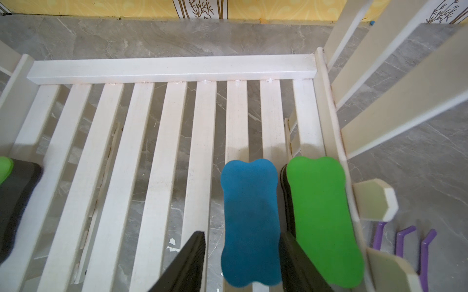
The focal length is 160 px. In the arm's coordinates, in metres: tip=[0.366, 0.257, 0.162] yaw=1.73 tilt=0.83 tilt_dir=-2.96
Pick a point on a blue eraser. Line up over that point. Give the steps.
Blue eraser: pixel (249, 180)
Where the gripper would land: (240, 239)
Error right in the picture ≈ 0.005 m
Error up in the picture ≈ 0.034 m
Picture right, in the arm's axes = (cos(yaw), sin(yaw)) = (cos(1.73), sin(1.73)) = (-0.159, 0.987)
Picture up, in the arm's axes = (-sin(yaw), cos(yaw)) = (-0.987, -0.159)
Move = error right × picture right + error up × picture up = 0.005 × (-0.159, 0.987) + 0.034 × (-0.987, -0.159) = (-0.034, 0.000) m
Goal = tip + move = (0.366, 0.257) + (-0.034, 0.000) = (0.332, 0.257) m
Distance to move = √((-0.034)² + 0.000²) = 0.034 m
Already lined up (within 0.02 m)? 0.034 ≥ 0.02, so no
